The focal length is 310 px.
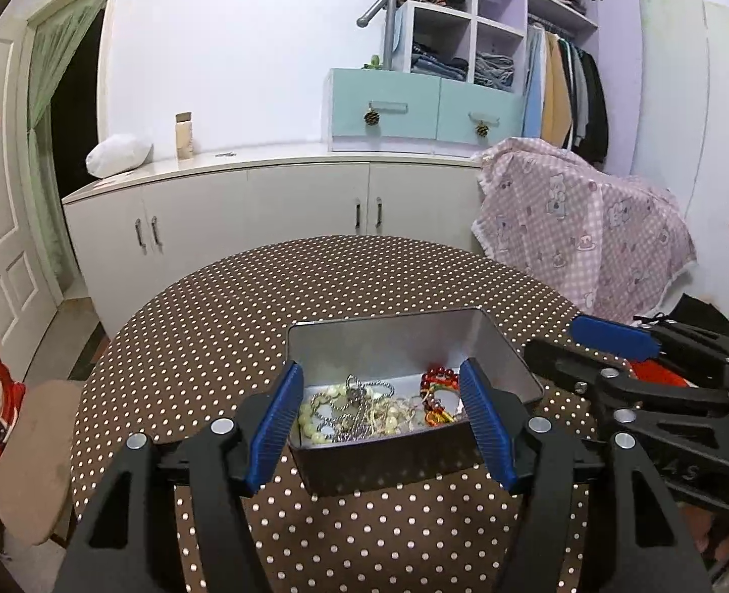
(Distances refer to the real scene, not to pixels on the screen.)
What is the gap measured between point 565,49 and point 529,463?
148.9cm

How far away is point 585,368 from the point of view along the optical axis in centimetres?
10.9

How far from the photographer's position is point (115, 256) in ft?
2.780

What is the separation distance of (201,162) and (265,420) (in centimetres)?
108.1

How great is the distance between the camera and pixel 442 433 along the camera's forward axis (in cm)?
13.9

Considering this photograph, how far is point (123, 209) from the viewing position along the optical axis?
77.7 centimetres

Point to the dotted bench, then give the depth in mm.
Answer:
[329, 545], 134 mm

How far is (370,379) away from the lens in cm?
24.0

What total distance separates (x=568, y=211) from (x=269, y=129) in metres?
1.176

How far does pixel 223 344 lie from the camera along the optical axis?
0.892ft

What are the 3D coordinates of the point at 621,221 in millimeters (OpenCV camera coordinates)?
(709, -202, 628)

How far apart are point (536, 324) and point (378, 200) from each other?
29.48 inches

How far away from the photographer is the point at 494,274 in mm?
399

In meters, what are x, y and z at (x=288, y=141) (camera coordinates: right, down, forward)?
(-0.338, -0.666, 1.202)

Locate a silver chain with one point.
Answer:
[359, 403]

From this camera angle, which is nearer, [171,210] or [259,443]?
[259,443]

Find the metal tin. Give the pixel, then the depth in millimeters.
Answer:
[501, 348], 196 millimeters

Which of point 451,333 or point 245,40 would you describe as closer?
point 451,333

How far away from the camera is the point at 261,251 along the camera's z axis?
43.8cm

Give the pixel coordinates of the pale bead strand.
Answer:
[311,418]

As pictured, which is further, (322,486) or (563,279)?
(563,279)
